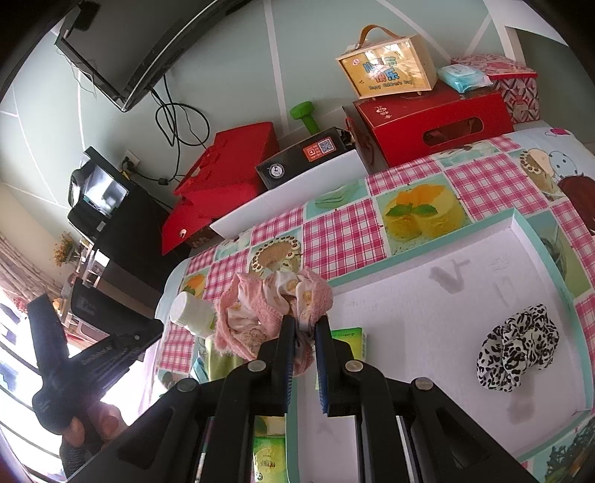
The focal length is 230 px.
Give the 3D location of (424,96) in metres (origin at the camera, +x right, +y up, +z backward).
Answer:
(0.267, 0.362, -0.345)

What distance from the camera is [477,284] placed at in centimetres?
17.8

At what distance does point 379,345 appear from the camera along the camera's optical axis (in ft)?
0.688

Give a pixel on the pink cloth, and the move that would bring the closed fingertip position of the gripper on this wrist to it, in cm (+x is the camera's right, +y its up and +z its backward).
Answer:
(260, 308), offset (-2.4, 1.1, 0.5)

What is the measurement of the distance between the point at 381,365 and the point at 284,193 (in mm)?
370

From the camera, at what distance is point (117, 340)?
139mm

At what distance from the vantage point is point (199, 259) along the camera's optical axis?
54.5 centimetres

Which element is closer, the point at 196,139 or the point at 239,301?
the point at 239,301

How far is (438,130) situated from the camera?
330 millimetres

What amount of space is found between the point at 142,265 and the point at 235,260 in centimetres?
48.5

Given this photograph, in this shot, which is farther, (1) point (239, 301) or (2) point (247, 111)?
(2) point (247, 111)

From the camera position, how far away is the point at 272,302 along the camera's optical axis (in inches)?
4.94

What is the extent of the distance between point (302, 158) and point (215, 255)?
0.287 metres

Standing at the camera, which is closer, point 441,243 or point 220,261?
point 441,243

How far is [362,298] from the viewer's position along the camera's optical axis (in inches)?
9.80

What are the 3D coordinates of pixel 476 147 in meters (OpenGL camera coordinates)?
(0.284, 0.187, -0.254)

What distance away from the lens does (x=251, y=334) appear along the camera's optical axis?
0.118 m

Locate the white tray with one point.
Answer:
[521,222]

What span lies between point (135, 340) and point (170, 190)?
32.92 inches
